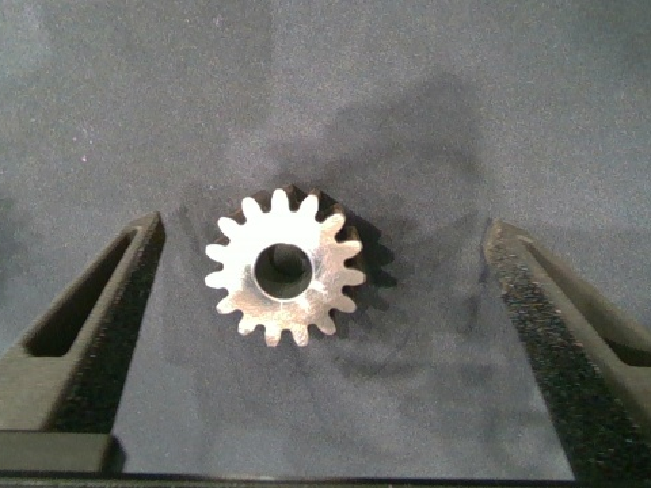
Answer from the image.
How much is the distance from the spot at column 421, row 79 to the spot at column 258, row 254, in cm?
approx. 6.8 centimetres
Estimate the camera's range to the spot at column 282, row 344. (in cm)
approx. 14.4 centimetres
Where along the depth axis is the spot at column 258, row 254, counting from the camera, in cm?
approx. 11.2 centimetres
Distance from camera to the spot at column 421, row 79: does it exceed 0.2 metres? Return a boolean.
false
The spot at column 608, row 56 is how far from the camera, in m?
approx. 0.127 metres
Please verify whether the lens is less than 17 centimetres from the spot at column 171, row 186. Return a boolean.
true
